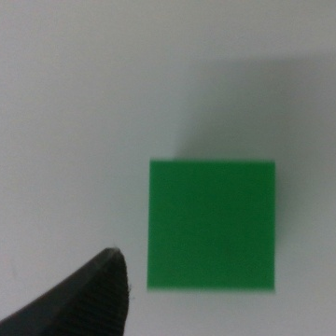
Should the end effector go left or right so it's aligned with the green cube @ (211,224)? left
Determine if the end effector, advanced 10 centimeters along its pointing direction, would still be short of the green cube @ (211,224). no
